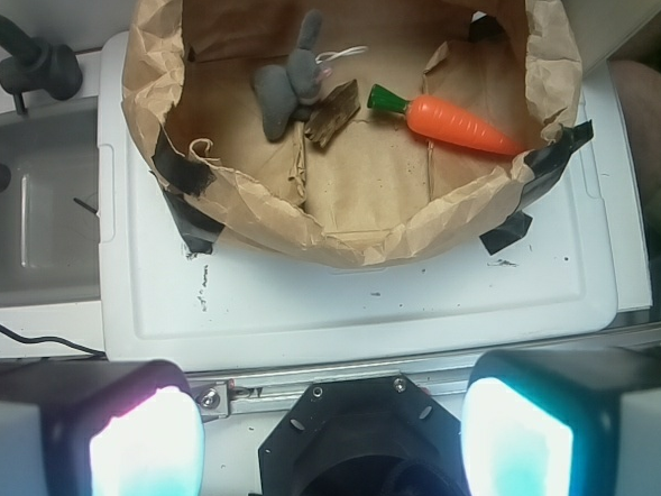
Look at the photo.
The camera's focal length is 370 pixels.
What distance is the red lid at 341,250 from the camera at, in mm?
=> Not in this picture.
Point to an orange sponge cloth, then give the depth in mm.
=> Not visible.
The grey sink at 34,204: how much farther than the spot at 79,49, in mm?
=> 63 mm.
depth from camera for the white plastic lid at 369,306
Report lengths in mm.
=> 314 mm.
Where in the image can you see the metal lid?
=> Not visible.
